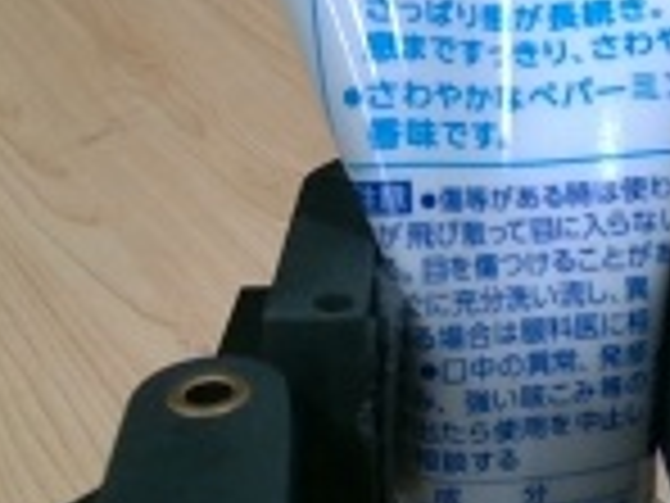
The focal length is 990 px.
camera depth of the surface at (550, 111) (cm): 8
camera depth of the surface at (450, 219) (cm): 8
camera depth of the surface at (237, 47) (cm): 47
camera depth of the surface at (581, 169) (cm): 8
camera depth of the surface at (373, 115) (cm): 8
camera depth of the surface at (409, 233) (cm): 8
